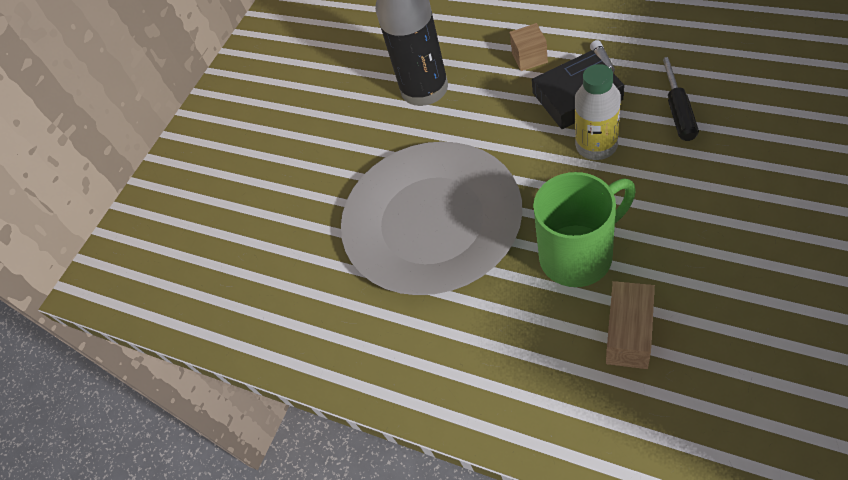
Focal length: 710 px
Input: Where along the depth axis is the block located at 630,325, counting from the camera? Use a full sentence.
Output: Looking through the camera, the block located at 630,325 is about 649 mm away.
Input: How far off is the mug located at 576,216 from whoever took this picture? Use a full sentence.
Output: The distance from the camera to the mug located at 576,216 is 745 mm.
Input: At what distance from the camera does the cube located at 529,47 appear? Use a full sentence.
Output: In camera coordinates, the cube located at 529,47 has a depth of 871 mm.
